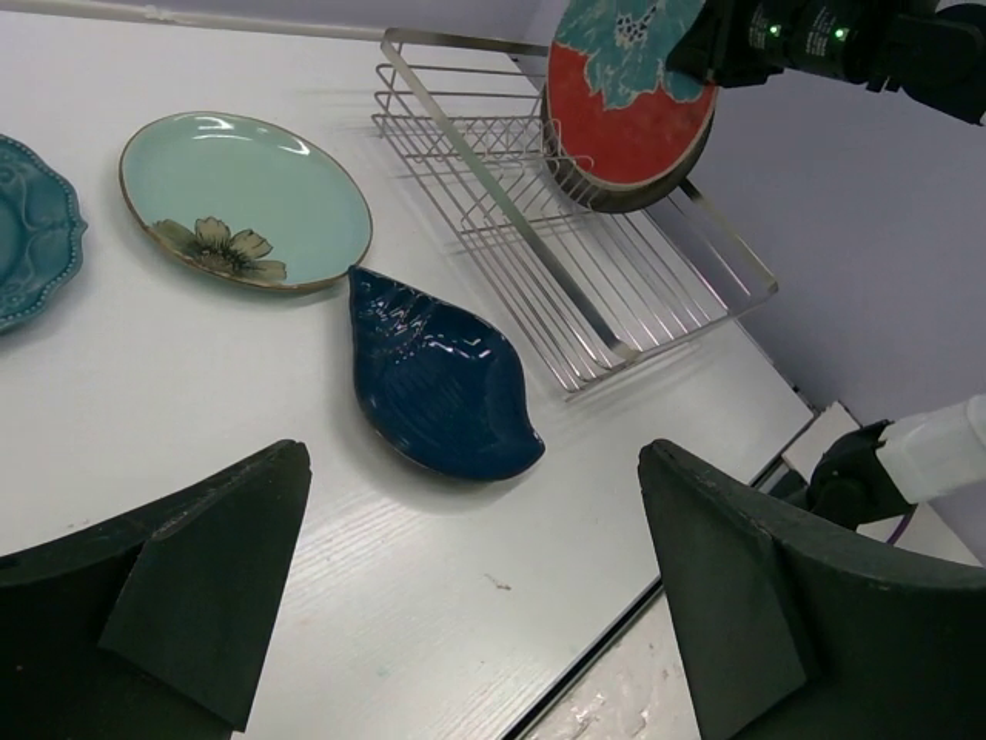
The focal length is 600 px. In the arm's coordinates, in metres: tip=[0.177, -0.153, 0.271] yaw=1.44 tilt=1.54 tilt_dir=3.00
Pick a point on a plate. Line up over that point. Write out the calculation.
Plate: at (238, 196)
Going straight down, the gripper lands at: (276, 662)
Gap right in the image ≈ -0.110 m
Gap up in the image ≈ 0.351 m
Image right, in the arm's axes = (cos(yaw), sin(yaw)) = (cos(1.44), sin(1.44)) = (0.130, 0.991)
Image up, in the arm's axes = (-sin(yaw), cos(yaw)) = (-0.991, 0.130)
Move = gap right * image right + gap up * image up = -0.110 * (0.130, 0.991) + 0.351 * (-0.991, 0.130) = (-0.362, -0.063) m
New position = tip + move = (0.177, -0.153) + (-0.362, -0.063) = (-0.185, -0.216) m
Distance to move = sqrt((-0.362)^2 + (-0.063)^2) = 0.367 m
Lined up already (within 0.02 m)? 0.367 >= 0.02, so no
